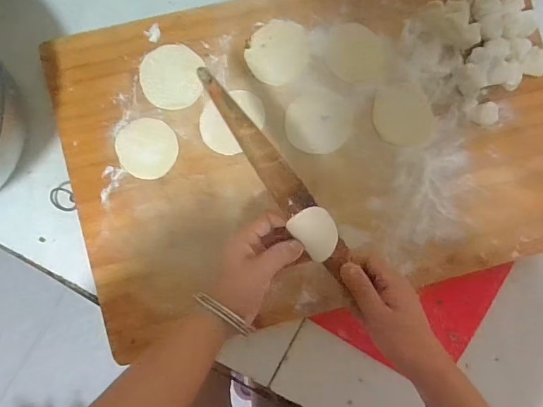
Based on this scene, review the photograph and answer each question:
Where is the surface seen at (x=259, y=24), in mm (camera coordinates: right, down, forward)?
(-14, -205, 467)

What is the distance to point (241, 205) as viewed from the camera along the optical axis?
18.07 inches

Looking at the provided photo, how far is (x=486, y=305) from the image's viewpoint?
491 millimetres

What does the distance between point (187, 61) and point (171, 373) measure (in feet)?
1.056

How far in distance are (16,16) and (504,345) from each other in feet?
2.271

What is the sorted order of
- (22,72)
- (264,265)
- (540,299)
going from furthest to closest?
(540,299)
(22,72)
(264,265)

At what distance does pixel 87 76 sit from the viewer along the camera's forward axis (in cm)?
45.1

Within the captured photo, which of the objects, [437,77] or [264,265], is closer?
[264,265]

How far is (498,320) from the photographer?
1.648 feet

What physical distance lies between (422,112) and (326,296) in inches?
9.50

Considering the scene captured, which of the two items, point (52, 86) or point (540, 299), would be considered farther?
point (540, 299)

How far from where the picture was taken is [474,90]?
0.473 metres

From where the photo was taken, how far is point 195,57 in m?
0.458

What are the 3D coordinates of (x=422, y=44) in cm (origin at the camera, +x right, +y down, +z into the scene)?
(17.6, -18.6, 47.8)

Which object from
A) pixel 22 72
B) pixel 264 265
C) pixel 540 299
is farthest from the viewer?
pixel 540 299

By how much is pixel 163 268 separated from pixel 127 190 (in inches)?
3.77

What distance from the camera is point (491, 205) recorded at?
0.477 metres

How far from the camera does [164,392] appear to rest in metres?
0.334

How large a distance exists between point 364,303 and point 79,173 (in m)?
0.327

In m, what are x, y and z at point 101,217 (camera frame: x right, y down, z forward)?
(-0.185, 0.015, 0.445)

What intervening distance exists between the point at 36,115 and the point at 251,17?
0.268 meters

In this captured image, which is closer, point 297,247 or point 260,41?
point 297,247

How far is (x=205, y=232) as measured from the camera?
0.456m
